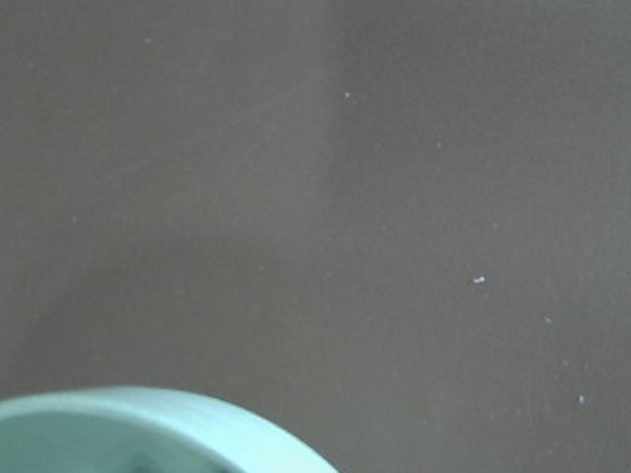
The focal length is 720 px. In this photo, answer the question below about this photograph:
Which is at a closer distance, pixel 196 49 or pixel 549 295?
pixel 549 295

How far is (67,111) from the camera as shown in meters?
0.213

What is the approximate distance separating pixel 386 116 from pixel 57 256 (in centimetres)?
10.3

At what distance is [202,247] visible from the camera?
204 mm

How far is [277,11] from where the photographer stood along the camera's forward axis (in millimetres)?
201

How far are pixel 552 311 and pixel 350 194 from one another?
61mm

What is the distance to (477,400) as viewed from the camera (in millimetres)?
189

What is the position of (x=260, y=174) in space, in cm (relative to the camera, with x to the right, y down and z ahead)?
(-1.5, -1.7, 20.1)

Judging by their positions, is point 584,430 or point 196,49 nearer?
point 584,430

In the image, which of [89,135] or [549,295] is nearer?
[549,295]

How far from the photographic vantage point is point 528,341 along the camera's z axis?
186 mm

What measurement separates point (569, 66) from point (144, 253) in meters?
0.126

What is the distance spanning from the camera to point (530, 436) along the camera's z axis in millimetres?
186

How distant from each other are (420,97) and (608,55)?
49 mm

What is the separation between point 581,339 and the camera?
184 millimetres

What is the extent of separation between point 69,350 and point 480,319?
0.118m

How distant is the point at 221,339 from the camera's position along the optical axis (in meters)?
0.203

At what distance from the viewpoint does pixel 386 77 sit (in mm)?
195

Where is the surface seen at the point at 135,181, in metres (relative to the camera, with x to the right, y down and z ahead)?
(-0.051, -0.016, 0.209)

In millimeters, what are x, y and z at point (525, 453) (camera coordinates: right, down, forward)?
(55, 57, 186)

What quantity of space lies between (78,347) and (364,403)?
8.5 centimetres
